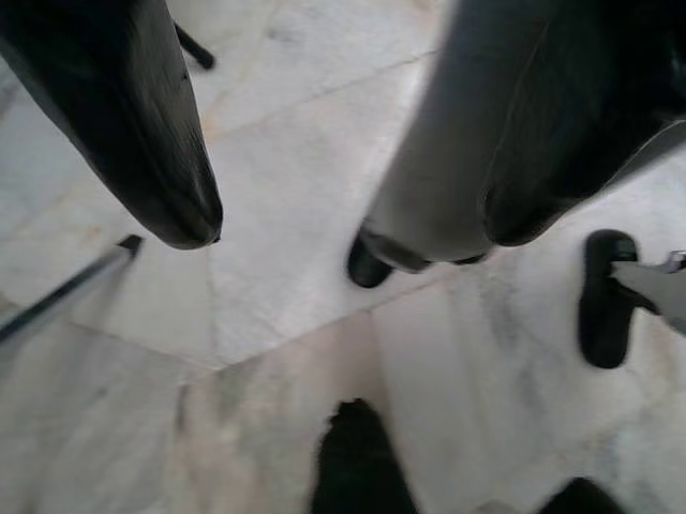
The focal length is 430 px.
How far away does the marble floor at (268,322) sit from the point where this was shot (millimetres)? 574
How far away does pixel (294,31) sit from the point where this was shot (millimetres)? 619
How far away does pixel (74,127) sit from the point where this was shot (millimetres)? 61
